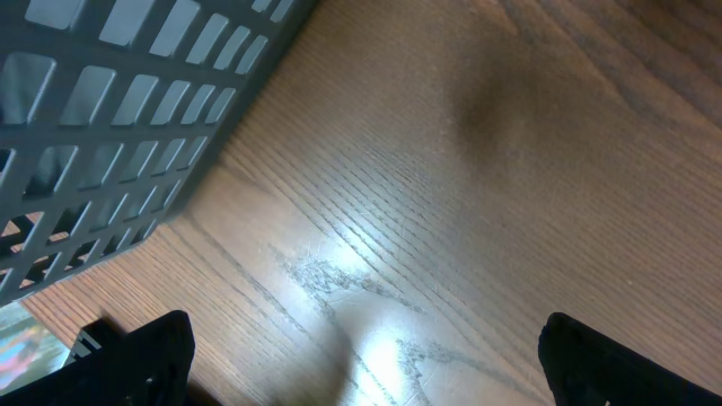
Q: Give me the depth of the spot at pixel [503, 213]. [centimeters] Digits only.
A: 24.0
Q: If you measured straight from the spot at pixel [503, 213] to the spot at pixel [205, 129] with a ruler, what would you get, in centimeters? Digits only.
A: 19.9
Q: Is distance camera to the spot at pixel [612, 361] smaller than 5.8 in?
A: yes
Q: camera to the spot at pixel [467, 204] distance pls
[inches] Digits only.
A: 9.7
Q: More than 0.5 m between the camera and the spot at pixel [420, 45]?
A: no
